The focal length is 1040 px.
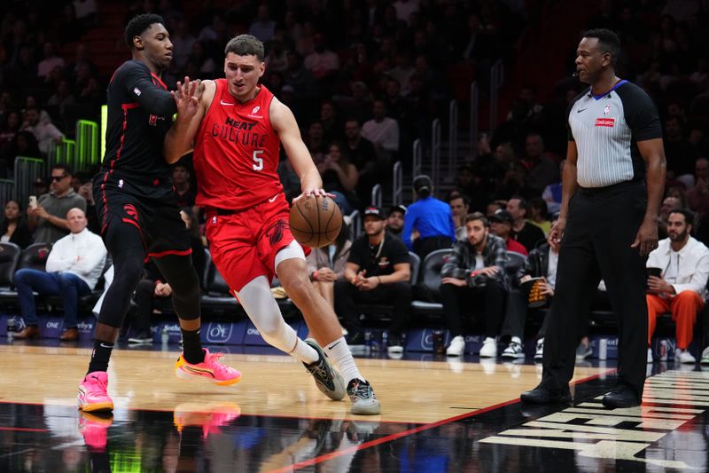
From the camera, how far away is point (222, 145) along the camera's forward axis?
5.54 meters

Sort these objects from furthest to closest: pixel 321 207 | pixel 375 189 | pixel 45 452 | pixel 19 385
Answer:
1. pixel 375 189
2. pixel 19 385
3. pixel 321 207
4. pixel 45 452

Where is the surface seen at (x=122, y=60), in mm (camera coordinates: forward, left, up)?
(18812, 4179, 3164)

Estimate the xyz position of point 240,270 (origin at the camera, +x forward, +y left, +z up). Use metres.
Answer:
(5.49, 0.60, -0.18)

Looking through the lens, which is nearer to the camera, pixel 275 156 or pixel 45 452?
pixel 45 452

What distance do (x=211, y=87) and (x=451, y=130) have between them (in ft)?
29.5

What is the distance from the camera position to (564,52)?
1628cm

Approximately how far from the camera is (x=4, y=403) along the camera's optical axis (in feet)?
17.6

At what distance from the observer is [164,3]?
18516 mm

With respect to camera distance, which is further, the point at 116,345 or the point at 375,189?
the point at 375,189

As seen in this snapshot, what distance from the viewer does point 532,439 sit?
4379 millimetres

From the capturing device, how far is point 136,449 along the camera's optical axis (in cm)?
404

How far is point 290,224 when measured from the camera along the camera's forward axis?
5250 mm

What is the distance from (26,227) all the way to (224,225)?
26.5 feet

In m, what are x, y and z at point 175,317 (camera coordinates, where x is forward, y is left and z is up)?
(11.48, 1.97, -0.89)

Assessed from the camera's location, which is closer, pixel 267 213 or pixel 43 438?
pixel 43 438

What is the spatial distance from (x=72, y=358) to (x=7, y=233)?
5066mm

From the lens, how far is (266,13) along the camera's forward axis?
17.4 metres

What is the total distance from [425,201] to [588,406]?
20.9 ft

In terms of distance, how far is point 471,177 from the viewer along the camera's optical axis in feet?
42.4

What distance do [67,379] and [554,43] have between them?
11.6 m

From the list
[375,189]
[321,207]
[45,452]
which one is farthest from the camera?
[375,189]

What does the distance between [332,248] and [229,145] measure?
18.5 ft
